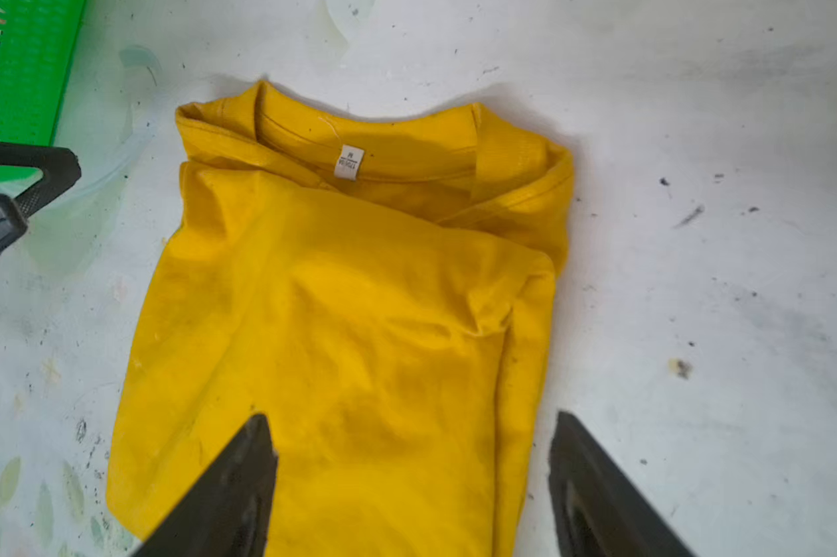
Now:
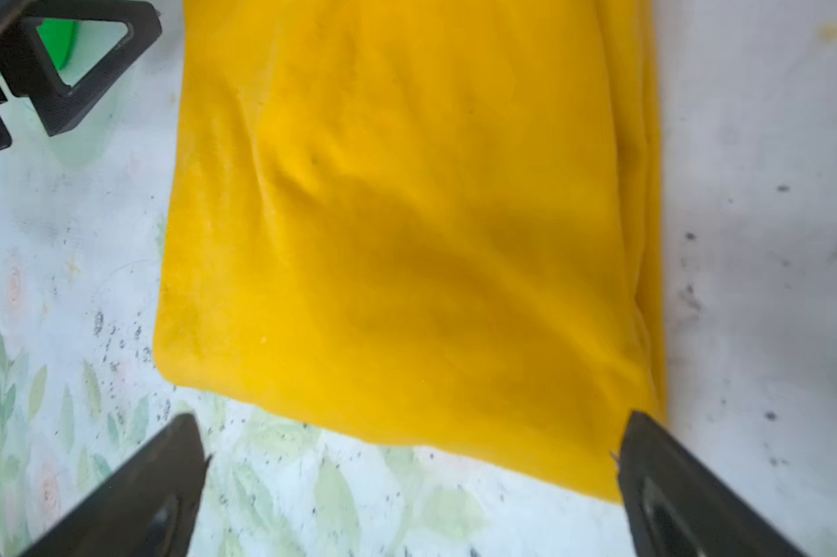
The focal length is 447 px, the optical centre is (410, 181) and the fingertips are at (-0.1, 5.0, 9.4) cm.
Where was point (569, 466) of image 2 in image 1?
out of view
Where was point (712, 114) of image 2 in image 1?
[602, 396]
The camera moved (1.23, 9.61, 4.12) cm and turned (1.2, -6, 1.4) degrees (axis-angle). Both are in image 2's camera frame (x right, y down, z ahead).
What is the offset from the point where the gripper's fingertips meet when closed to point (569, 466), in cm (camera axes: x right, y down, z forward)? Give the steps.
In image 1: out of view, so can't triangulate
Estimated depth ≈ 11.8 cm
Right of the camera ≈ 4.2 cm
Down from the camera ≈ 7.0 cm
Offset = (right, down, depth) - fingertips = (4.2, 7.0, 11.8) - (-0.1, 5.0, 9.4) = (4.3, 2.0, 2.4) cm
If I closed now, would that point be between the fingertips? no
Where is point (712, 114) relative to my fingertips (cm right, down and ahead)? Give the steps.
In image 1: (602, 396)
Lens distortion: small
Without the rotation = (602, 396) rotated by (-1.2, 6, -1.4) degrees = (669, 414)
Parallax in y = 414 - 114 = 300 px
Pixels from centre = 414 - 181 = 233 px
Depth = (focal length × move down - pixels from centre × move ahead) / parallax = (447 × 9.61 - 233 × 4.12) / 300 = (4295.67 - 959.96) / 300 = 3335.71 / 300 = 11.1 cm
Right of the camera = (x - centre x) × depth / focal length = (712 - 410) × 11.1 / 447 = 7.5 cm
Down from the camera = (y - centre y) × depth / focal length = (114 - 181) × 11.1 / 447 = -1.7 cm
Offset = (right, down, depth) - fingertips = (7.5, -1.7, 11.1) - (-0.1, 5.0, 9.4) = (7.6, -6.7, 1.7) cm
If I closed now, would that point be between the fingertips? no
